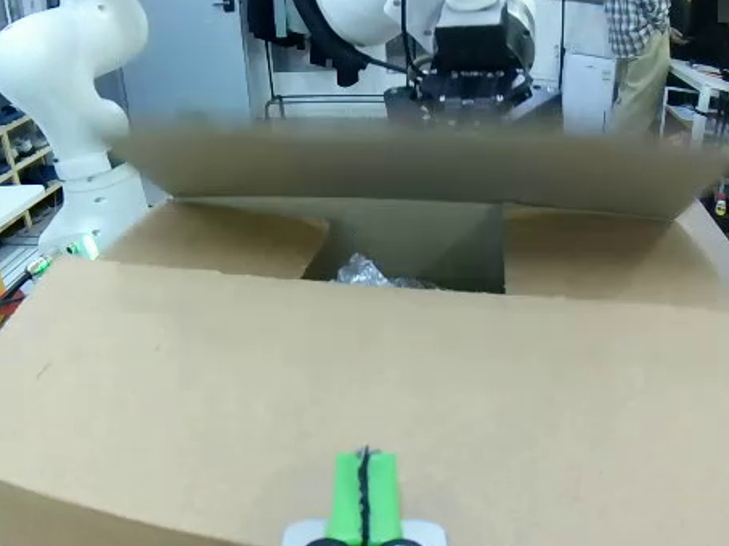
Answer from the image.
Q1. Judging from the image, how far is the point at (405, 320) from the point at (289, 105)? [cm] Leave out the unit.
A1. 409.9

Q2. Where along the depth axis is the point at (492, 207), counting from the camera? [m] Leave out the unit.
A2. 0.349

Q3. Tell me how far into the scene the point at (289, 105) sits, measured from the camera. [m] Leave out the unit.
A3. 4.095

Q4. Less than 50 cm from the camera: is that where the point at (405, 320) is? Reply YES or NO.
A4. YES

